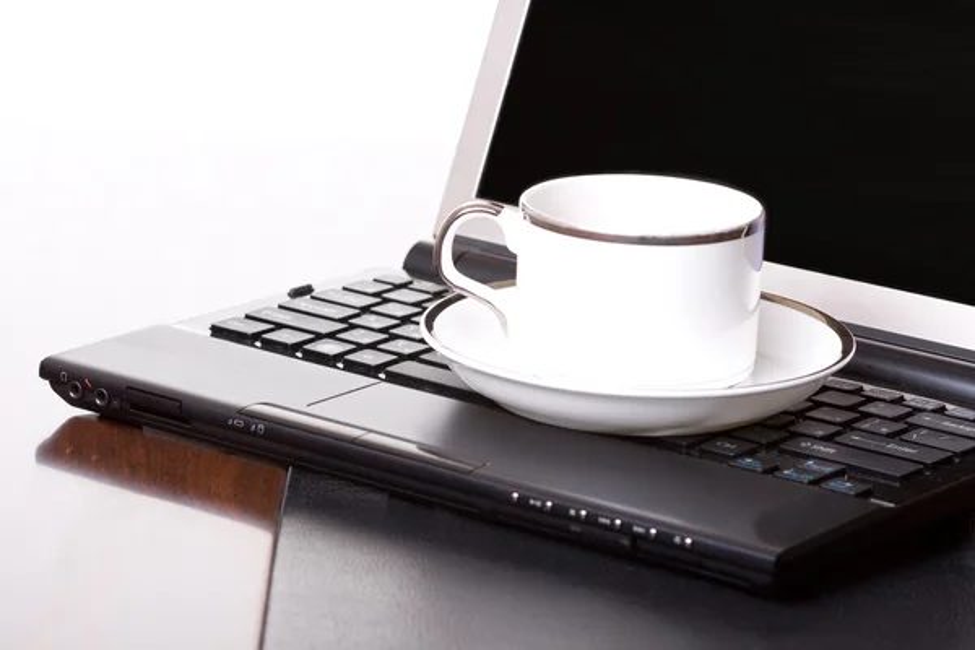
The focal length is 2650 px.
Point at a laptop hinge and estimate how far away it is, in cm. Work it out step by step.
Position in the image: (463, 259)
Edge pixels: (405, 259), (514, 262)
Apparent size = √((514 − 405)² + (262 − 259)²) = 109 px
True size ≈ 4.4 cm
Depth = focal length × true size ÷ apparent size = 2650 × 4.4 ÷ 109 = 107.0 cm
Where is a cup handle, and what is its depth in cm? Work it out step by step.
Position in the image: (447, 252)
Edge pixels: (473, 202), (506, 333)
Apparent size = √((506 − 473)² + (333 − 202)²) = 135 px
True size ≈ 4.6 cm
Depth = focal length × true size ÷ apparent size = 2650 × 4.6 ÷ 135 = 90.3 cm
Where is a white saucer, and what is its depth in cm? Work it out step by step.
Position in the image: (642, 410)
Edge pixels: (450, 368), (840, 368)
Apparent size = 840 − 450 = 390 px
True size ≈ 12.6 cm
Depth = focal length × true size ÷ apparent size = 2650 × 12.6 ÷ 390 = 85.6 cm
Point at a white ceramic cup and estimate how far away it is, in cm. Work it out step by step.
Position in the image: (626, 278)
Edge pixels: (434, 252), (759, 294)
Apparent size = √((759 − 434)² + (294 − 252)²) = 328 px
True size ≈ 10.7 cm
Depth = focal length × true size ÷ apparent size = 2650 × 10.7 ÷ 328 = 86.4 cm
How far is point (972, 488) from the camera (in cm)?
83.7
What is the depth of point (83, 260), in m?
1.151
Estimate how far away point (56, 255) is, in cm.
115.4
